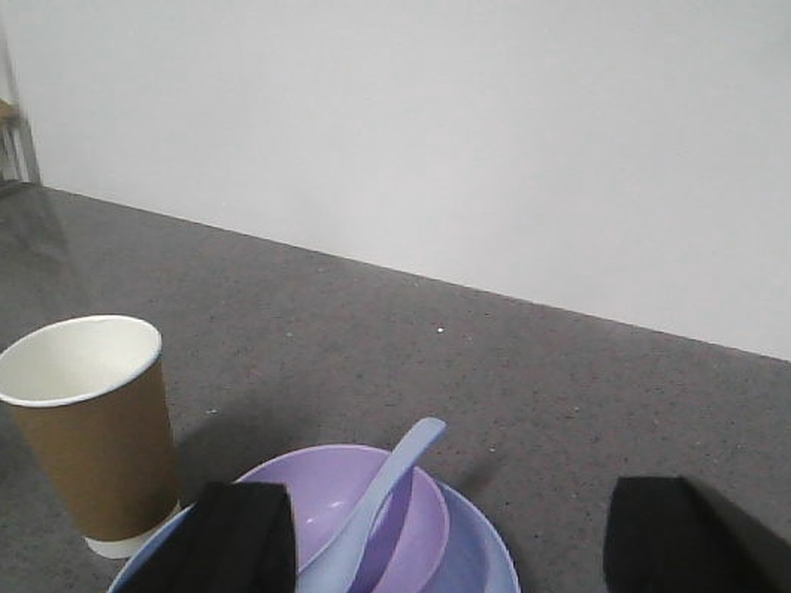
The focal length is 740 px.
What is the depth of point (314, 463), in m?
0.456
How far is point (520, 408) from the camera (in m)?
0.582
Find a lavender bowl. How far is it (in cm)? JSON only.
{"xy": [414, 516], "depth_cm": 44.5}
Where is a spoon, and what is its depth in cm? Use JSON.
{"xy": [366, 516], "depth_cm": 42.8}
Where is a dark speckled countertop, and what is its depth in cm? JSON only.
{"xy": [642, 404], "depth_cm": 58.5}
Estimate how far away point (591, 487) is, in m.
0.507
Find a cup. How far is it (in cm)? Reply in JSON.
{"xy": [90, 427], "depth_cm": 39.9}
